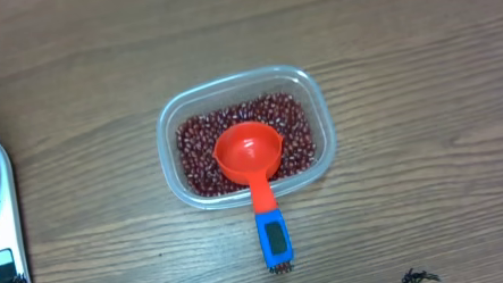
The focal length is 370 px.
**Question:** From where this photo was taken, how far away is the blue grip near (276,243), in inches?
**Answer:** 11.3

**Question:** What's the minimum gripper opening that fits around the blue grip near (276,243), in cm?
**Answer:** 2.2

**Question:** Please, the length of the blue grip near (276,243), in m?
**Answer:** 0.041

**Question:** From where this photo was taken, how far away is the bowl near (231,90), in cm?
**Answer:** 35.9

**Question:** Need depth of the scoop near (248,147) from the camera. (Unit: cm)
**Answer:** 37.3

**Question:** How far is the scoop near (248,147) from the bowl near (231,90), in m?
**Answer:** 0.059

